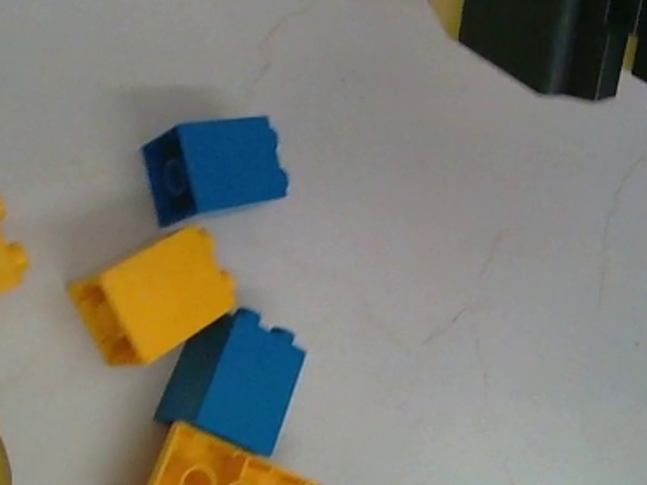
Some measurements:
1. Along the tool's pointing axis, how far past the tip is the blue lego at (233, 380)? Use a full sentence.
The gripper's remaining advance to be level with the blue lego at (233, 380) is 106 millimetres.
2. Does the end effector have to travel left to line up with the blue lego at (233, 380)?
Yep.
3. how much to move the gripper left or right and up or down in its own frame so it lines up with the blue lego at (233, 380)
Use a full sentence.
In gripper coordinates, pointing the fingers straight at the blue lego at (233, 380) calls for a shift of 35 millimetres to the left and 79 millimetres down.
